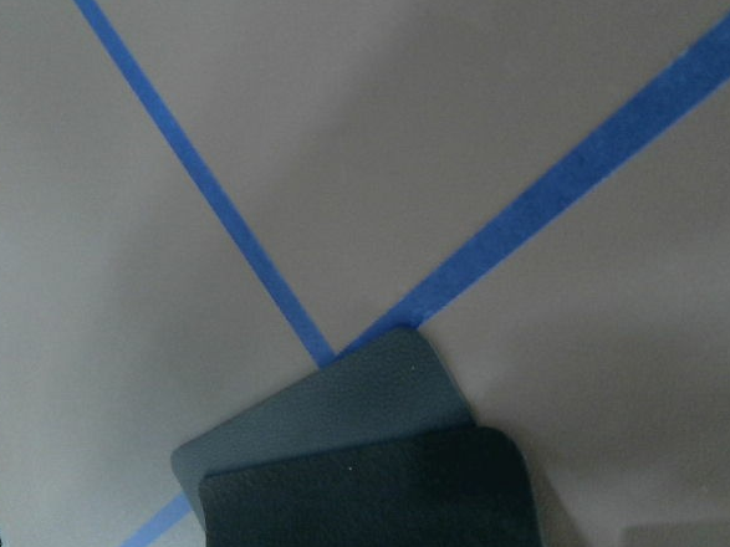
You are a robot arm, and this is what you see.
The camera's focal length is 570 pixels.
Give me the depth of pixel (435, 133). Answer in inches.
Around 6.1 inches.

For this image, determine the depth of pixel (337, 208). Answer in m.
Around 0.182 meters.

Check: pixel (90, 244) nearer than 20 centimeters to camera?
No.

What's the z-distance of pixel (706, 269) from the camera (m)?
Around 0.125 meters.

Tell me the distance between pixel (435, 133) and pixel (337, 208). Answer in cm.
Around 4.2 centimeters.

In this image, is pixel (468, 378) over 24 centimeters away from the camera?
No.

